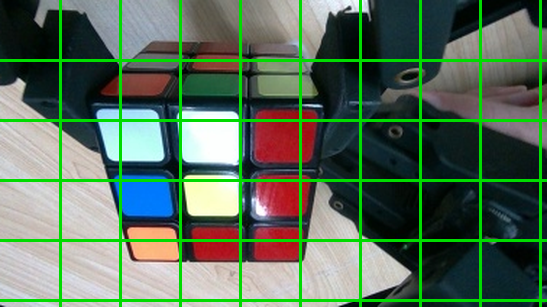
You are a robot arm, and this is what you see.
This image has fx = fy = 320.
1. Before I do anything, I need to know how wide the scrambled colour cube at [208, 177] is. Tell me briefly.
The scrambled colour cube at [208, 177] has a width of 52 millimeters.
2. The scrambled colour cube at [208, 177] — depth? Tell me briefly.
In camera coordinates, the scrambled colour cube at [208, 177] has a depth of 78 millimeters.
